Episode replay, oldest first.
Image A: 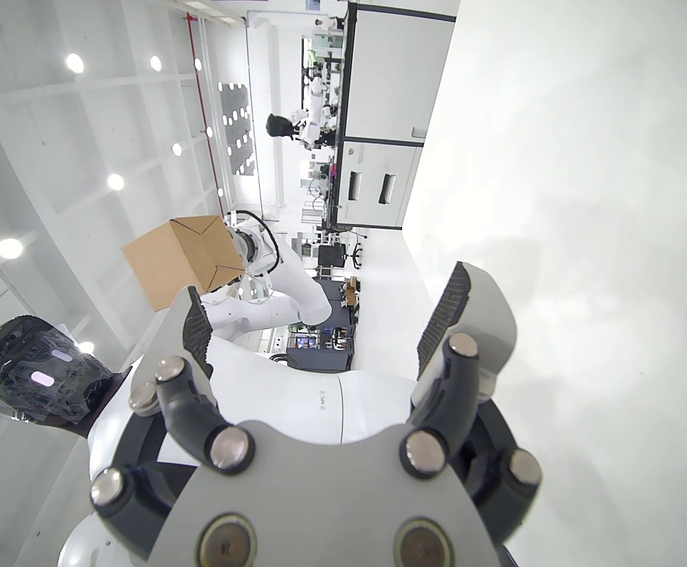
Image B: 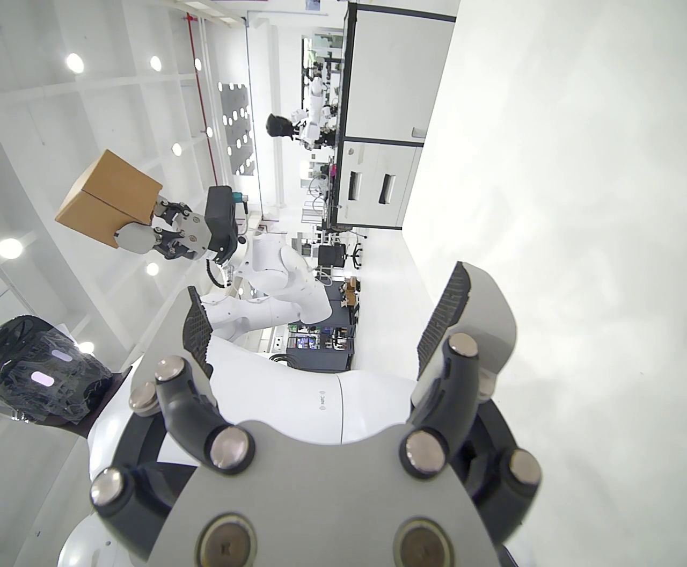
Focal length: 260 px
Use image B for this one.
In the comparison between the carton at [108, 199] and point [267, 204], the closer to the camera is the carton at [108, 199].
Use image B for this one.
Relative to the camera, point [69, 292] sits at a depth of 3.8 m.
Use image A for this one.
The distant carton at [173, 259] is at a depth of 0.3 m.
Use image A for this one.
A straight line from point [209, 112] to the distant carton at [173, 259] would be 6.9 m long.
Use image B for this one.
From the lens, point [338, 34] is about 5.7 m away.
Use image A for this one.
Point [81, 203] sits 3.4 m from the camera.
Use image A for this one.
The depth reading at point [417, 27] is 0.7 m.
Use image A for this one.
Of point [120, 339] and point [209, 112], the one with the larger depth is point [209, 112].
